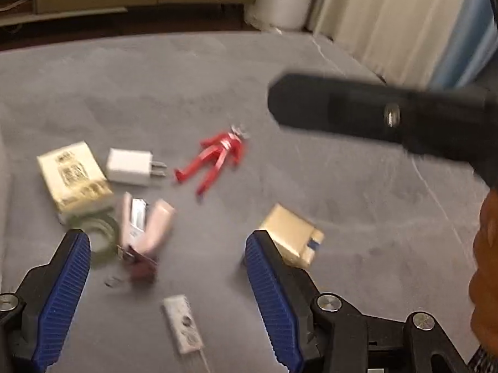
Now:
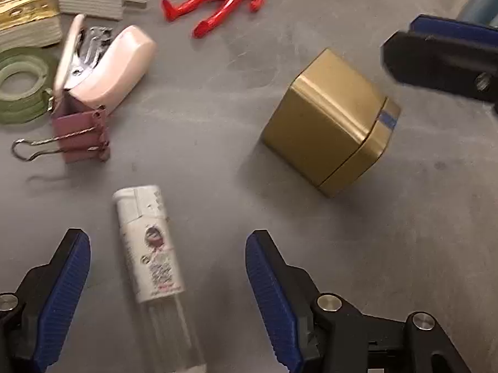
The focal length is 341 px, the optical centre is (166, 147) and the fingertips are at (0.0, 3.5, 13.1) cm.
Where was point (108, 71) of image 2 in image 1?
[151, 232]
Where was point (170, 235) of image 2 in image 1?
[195, 321]
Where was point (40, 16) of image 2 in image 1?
[101, 193]
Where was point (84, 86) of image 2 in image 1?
[139, 243]
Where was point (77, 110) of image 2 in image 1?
[141, 261]
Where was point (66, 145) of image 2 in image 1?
[135, 278]
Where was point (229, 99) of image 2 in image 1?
[222, 236]
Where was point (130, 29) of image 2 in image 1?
[160, 201]
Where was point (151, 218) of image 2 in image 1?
[183, 312]
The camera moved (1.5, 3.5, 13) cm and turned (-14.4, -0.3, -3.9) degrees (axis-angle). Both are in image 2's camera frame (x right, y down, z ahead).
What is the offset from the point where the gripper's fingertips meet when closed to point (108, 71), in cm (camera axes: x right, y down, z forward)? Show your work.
Match in image 1: (151, 232)
Lens distortion: small
With the camera's turn undone = (151, 232) rotated by (14.4, 0.3, 3.9) degrees = (151, 144)
Shift in y = 144 − 71 = 73 px
Pixels from centre = 144 − 147 = -3 px
Depth = (focal length × move down − pixels from centre × move ahead) ÷ shift = (341 × 3.5 − (-3) × 13) ÷ 73 = (1193.5 − (-39)) ÷ 73 = 1232.5 ÷ 73 = 16.9 cm
Right of the camera ≈ -3.0 cm
Down from the camera ≈ -3.9 cm
From the fingertips = (right, down, depth) − fingertips = (-3.0, -3.9, 16.9) − (0.0, 3.5, 13.1) = (-3.0, -7.4, 3.8) cm
Would closing now pinch that exact spot? no
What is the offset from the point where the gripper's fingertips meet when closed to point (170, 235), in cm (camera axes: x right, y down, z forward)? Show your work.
Match in image 1: (195, 321)
Lens distortion: too large to triangulate
Depth by eye ≈ 13.6 cm
Right of the camera = (x − centre x) × depth ÷ focal length = (170 − 166) × 13.6 ÷ 341 = 0.2 cm
Down from the camera = (y − centre y) × depth ÷ focal length = (235 − 147) × 13.6 ÷ 341 = 3.5 cm
From the fingertips = (right, down, depth) − fingertips = (0.2, 3.5, 13.6) − (0.0, 3.5, 13.1) = (0.2, 0.0, 0.5) cm
Would closing now pinch that exact spot? yes
